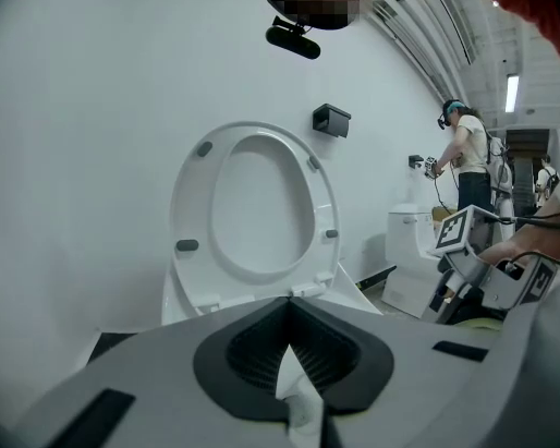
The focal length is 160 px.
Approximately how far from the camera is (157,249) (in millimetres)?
539

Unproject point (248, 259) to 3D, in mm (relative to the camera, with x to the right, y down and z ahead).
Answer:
(-62, 72, 323)

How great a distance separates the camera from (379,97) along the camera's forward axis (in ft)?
3.014

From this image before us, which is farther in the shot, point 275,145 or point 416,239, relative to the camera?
point 416,239

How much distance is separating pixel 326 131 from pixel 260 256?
67.2cm

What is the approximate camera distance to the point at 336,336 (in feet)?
0.214

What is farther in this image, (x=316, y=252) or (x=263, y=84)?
(x=263, y=84)

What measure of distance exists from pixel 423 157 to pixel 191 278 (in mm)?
2151

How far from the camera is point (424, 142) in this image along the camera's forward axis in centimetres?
131.7

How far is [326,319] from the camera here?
7.6 centimetres

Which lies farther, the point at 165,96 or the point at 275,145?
the point at 165,96

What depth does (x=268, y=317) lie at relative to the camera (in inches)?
3.40

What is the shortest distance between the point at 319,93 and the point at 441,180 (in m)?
2.276

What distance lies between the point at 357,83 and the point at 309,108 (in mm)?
530

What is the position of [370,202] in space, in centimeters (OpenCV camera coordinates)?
(60.2, -14.1, 99.0)

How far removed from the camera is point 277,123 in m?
0.653

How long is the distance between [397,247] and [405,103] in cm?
143.8

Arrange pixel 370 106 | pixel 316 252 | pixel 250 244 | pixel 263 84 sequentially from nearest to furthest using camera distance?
pixel 250 244 < pixel 316 252 < pixel 263 84 < pixel 370 106

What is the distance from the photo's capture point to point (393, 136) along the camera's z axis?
1.035 meters

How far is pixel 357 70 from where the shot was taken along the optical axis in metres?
0.800

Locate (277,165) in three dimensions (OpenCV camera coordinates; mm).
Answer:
(-8, -141, 380)

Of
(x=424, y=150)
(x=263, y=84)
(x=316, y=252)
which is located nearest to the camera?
(x=316, y=252)

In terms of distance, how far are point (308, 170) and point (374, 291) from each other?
1.103 metres
